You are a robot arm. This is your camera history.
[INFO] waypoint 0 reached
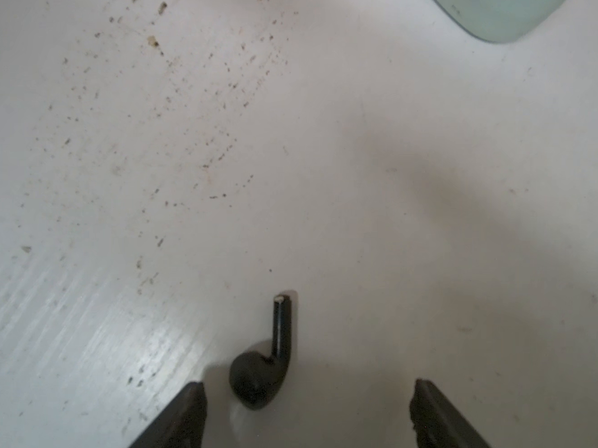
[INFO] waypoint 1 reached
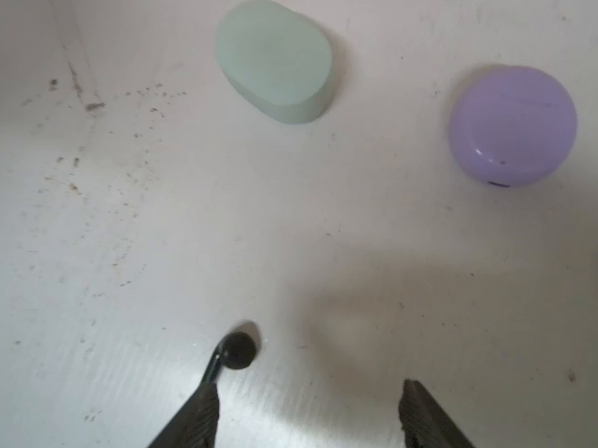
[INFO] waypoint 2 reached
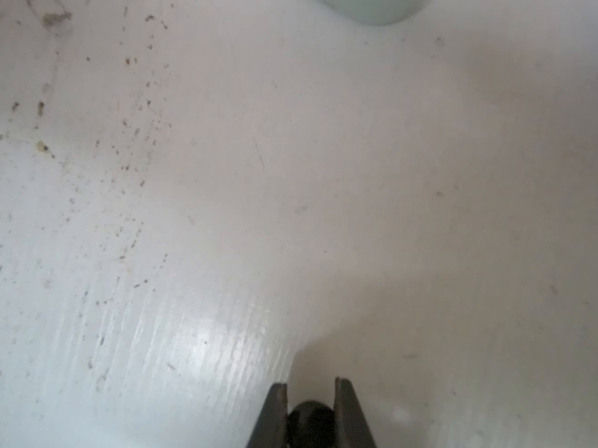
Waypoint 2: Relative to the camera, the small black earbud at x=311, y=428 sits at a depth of 93 millimetres.
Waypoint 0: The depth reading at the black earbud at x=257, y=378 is 96 millimetres.
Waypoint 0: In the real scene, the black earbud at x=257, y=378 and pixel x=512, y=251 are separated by 97 millimetres, point to point.
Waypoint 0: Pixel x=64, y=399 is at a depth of 98 millimetres.
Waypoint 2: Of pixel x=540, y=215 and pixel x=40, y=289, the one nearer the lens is pixel x=540, y=215.
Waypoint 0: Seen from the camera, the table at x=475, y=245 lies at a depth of 107 millimetres.
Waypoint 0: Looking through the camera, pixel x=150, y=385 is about 100 millimetres away.
